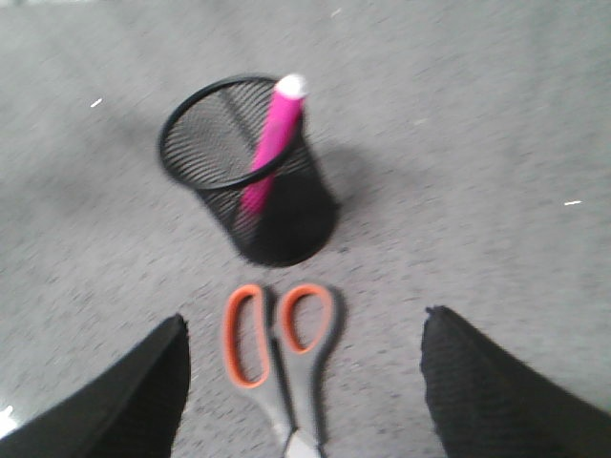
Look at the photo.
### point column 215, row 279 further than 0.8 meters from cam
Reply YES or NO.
NO

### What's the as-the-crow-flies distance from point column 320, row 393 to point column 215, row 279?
0.112 meters

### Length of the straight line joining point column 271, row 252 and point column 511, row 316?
0.146 meters

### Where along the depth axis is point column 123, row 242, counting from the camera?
0.370 meters

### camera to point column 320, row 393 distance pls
0.261 meters

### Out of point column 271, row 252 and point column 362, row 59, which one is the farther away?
Point column 362, row 59

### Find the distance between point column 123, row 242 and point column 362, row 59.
0.258 meters

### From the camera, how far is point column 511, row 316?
0.257 meters

